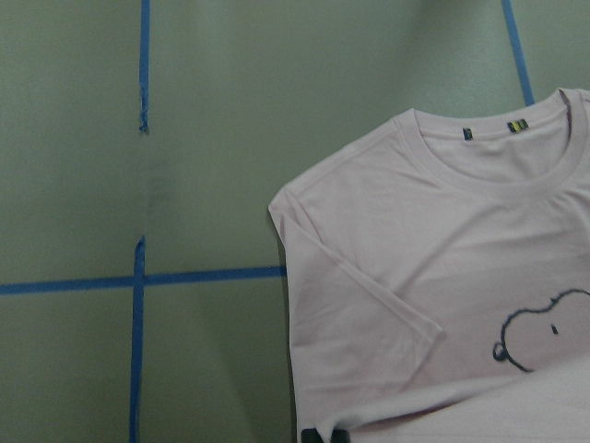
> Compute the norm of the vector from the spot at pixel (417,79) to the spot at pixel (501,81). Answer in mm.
87 mm
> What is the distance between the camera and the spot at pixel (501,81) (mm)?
442 mm
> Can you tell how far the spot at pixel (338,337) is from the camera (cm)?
38.3 cm
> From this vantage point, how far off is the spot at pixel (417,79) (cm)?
44.5 cm
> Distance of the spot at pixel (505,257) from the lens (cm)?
39.7 cm
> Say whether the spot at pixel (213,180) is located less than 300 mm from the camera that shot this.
no
